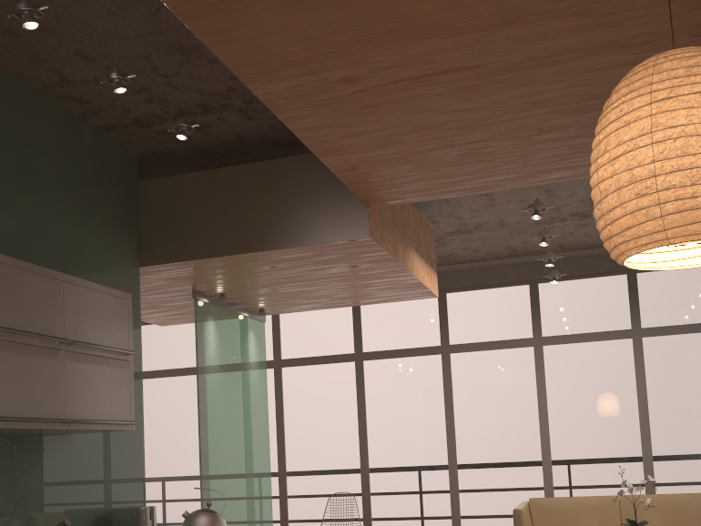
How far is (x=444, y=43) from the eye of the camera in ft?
9.84

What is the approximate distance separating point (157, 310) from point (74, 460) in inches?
101

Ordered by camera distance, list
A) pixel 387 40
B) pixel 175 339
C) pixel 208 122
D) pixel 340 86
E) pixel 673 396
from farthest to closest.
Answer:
pixel 175 339, pixel 673 396, pixel 208 122, pixel 340 86, pixel 387 40

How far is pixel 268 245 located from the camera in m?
5.03

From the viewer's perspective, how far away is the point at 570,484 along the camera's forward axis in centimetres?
832

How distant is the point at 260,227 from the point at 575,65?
2.39m

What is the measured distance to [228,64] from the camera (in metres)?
3.07

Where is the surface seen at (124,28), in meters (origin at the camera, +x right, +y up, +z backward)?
(-1.07, 1.09, -3.97)

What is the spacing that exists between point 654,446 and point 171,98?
6091 millimetres

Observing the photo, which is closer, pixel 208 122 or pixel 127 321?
pixel 127 321

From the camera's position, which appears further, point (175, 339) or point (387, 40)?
point (175, 339)

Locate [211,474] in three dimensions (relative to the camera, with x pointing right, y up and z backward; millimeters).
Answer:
(-1046, -1583, -5886)

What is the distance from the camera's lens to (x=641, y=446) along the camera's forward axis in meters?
8.20

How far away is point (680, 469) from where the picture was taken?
317 inches

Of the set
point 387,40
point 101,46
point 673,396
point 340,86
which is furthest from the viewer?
point 673,396

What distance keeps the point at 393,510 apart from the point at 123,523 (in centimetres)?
491

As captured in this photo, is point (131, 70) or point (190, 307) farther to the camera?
point (190, 307)

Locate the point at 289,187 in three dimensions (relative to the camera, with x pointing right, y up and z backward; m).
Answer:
(-0.38, 0.46, -5.07)

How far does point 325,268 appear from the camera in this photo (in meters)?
5.59

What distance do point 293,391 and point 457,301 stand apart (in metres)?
2.20

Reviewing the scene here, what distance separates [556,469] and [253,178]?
5.08 m

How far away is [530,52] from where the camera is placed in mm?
3100

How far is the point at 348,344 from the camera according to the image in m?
9.37
